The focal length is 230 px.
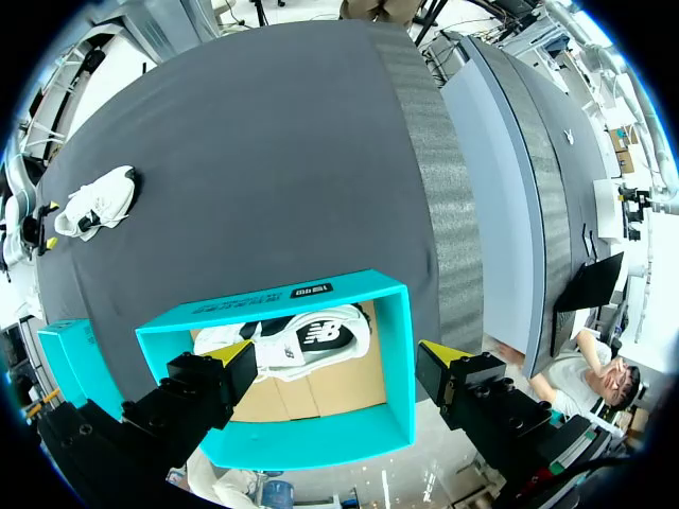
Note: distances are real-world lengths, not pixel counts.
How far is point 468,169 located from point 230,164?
0.821 metres

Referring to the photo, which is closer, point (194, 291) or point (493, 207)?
point (194, 291)

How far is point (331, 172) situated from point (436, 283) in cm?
28.0

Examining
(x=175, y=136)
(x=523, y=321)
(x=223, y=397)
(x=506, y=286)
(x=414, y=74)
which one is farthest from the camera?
(x=506, y=286)

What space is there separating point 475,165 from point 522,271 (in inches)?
16.64

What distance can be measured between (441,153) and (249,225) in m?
0.392

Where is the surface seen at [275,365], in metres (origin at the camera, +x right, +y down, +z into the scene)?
(-0.085, 0.144, 0.274)

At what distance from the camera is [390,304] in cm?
29.2

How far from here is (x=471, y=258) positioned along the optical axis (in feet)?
1.343

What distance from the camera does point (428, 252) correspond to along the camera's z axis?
39.1 centimetres

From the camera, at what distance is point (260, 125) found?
1.104 feet

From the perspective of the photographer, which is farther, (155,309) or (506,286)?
(506,286)

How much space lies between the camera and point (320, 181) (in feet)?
1.176

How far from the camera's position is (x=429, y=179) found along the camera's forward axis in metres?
0.383

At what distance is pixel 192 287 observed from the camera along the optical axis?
0.344 meters

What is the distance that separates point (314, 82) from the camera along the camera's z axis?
340 millimetres

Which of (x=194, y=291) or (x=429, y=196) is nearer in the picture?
(x=194, y=291)

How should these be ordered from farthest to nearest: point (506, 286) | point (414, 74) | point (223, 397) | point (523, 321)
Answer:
point (506, 286)
point (523, 321)
point (414, 74)
point (223, 397)

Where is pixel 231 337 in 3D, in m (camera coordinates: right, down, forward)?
(-0.156, 0.115, 0.290)

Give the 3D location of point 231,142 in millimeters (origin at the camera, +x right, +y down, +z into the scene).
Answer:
(-191, -212, 333)

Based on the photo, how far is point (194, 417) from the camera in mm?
46

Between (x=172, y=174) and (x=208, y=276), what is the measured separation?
0.705ft

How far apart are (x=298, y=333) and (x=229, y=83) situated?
507mm
